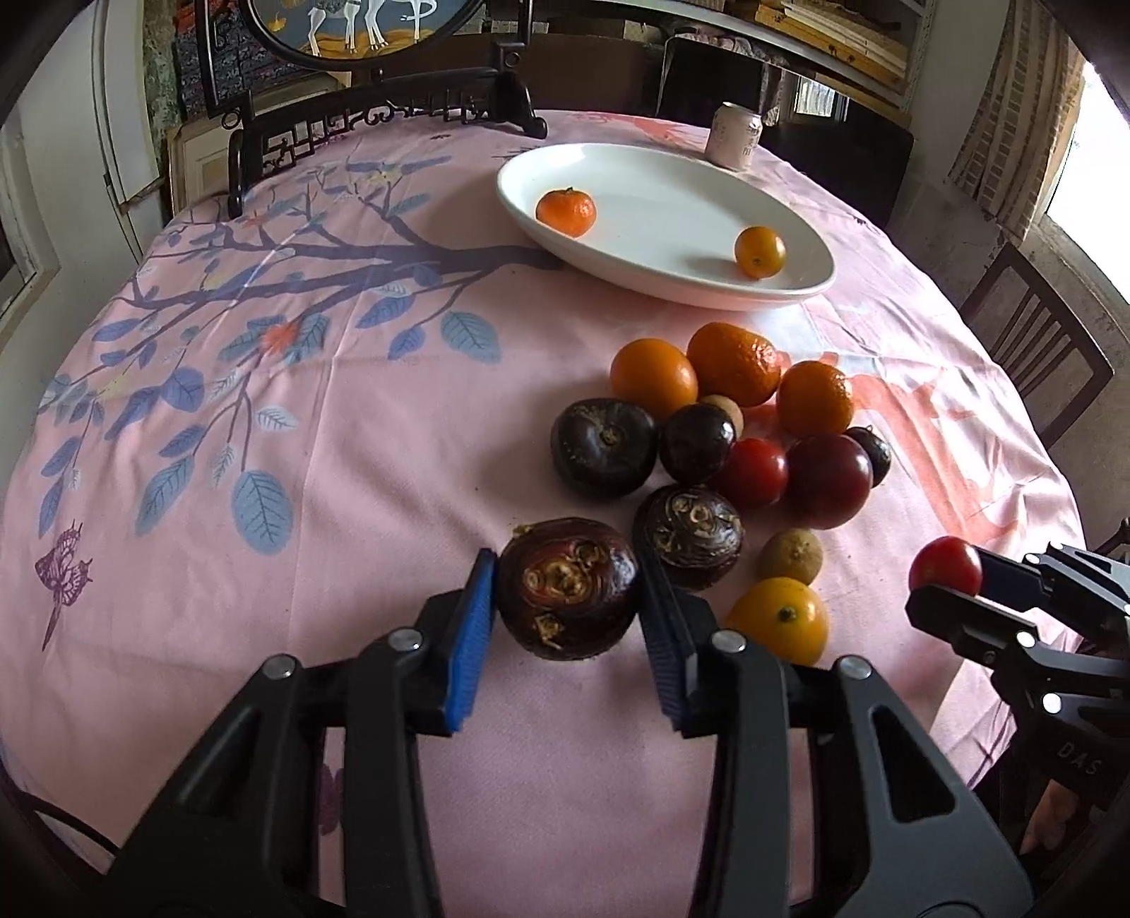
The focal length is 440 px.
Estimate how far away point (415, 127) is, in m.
0.45
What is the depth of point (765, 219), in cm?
31.5
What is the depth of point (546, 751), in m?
0.11
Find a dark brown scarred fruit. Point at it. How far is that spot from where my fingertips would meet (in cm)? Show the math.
Where the fingertips would meet: pixel (564, 560), depth ≈ 13.1 cm
Dark brown scarred fruit: pixel (566, 587), depth ≈ 10.4 cm
Ahead = object depth − fingertip depth = 10.4 − 13.1 = -2.7 cm
Right of the fingertips ≈ 0.1 cm
Down from the fingertips ≈ 0.0 cm
Straight-line distance = √(ahead² + right² + down²) = √((-2.7)² + 0.1² + 0.0²) = 2.7 cm
